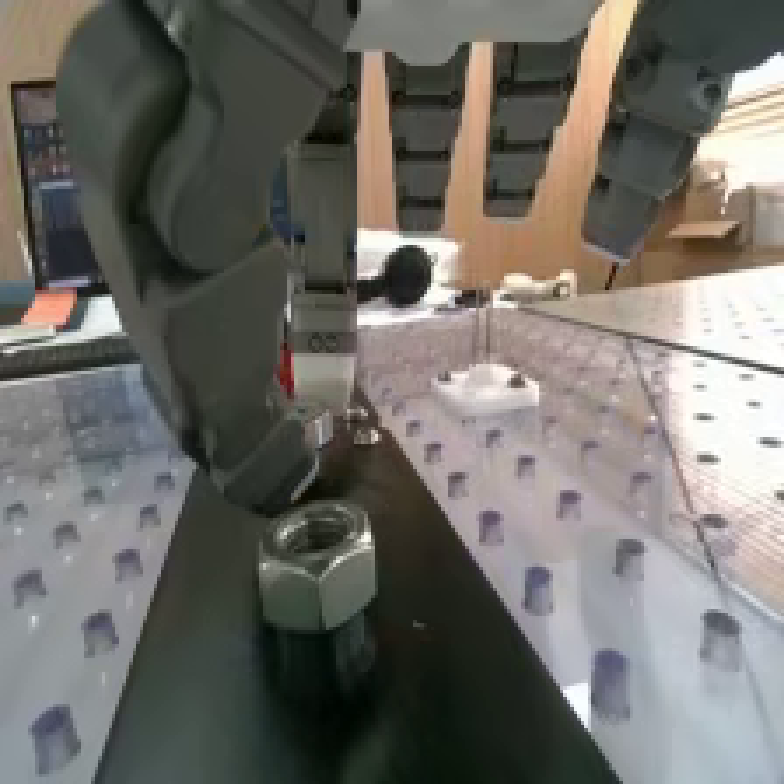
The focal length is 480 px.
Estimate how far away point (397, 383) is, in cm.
26.2
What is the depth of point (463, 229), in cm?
274.1
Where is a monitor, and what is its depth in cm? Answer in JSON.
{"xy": [61, 253], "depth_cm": 94.4}
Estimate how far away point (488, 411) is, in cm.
20.3
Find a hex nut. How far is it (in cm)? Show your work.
Pixel: (316, 561)
Edges: (260, 567), (372, 567)
Span in pixels = 372 - 260 = 112 px
True span: about 1.8 cm
Depth = focal length * true span / span in pixels = 480 * 1.8 / 112 = 7.7 cm
